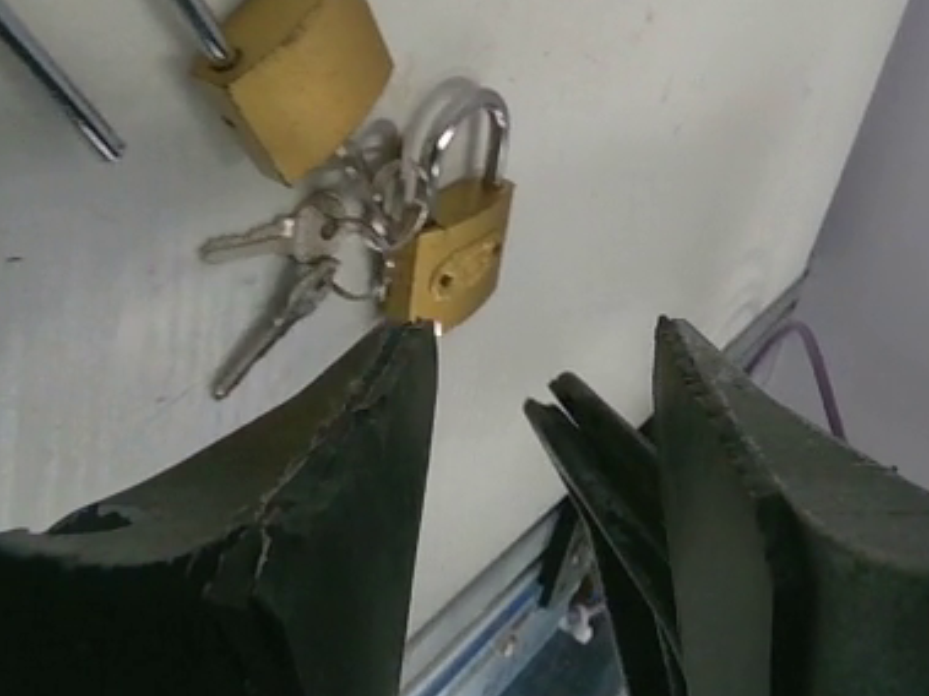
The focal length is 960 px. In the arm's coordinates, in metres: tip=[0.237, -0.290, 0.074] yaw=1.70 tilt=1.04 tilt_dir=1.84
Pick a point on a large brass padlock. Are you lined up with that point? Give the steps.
Large brass padlock: at (307, 74)
Spot straight below the gripper: (264, 205)
Error right in the image: about 0.004 m
Error up in the image: about 0.030 m
Image right, in the arm's axes = (cos(yaw), sin(yaw)) = (cos(1.70), sin(1.70)) = (-0.129, 0.992)
Image up, in the arm's axes = (-sin(yaw), cos(yaw)) = (-0.992, -0.129)
Move = error right * image right + error up * image up = 0.004 * (-0.129, 0.992) + 0.030 * (-0.992, -0.129) = (-0.030, 0.000) m
Goal = tip + move = (0.237, -0.290) + (-0.030, 0.000) = (0.207, -0.290) m
Distance to move = sqrt((-0.030)^2 + 0.000^2) = 0.030 m
Lined up (within 0.02 m)? 0.030 >= 0.02, so no
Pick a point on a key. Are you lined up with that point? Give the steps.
Key: at (302, 295)
Spot straight below the gripper: (264, 205)
Error right in the image: about 0.003 m
Error up in the image: about -0.028 m
Image right, in the arm's axes = (cos(yaw), sin(yaw)) = (cos(1.70), sin(1.70)) = (-0.129, 0.992)
Image up, in the arm's axes = (-sin(yaw), cos(yaw)) = (-0.992, -0.129)
Move = error right * image right + error up * image up = 0.003 * (-0.129, 0.992) + (-0.028) * (-0.992, -0.129) = (0.027, 0.007) m
Goal = tip + move = (0.237, -0.290) + (0.027, 0.007) = (0.264, -0.283) m
Distance to move = sqrt(0.027^2 + 0.007^2) = 0.028 m
Lined up (within 0.02 m)? 0.028 >= 0.02, so no
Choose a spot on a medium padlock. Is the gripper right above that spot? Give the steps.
Medium padlock: at (449, 270)
Spot straight below the gripper: (264, 205)
Error right in the image: about 0.034 m
Error up in the image: about -0.042 m
Image right, in the arm's axes = (cos(yaw), sin(yaw)) = (cos(1.70), sin(1.70)) = (-0.129, 0.992)
Image up, in the arm's axes = (-sin(yaw), cos(yaw)) = (-0.992, -0.129)
Move = error right * image right + error up * image up = 0.034 * (-0.129, 0.992) + (-0.042) * (-0.992, -0.129) = (0.037, 0.039) m
Goal = tip + move = (0.237, -0.290) + (0.037, 0.039) = (0.274, -0.251) m
Distance to move = sqrt(0.037^2 + 0.039^2) = 0.054 m
Lined up (within 0.02 m)? 0.054 >= 0.02, so no
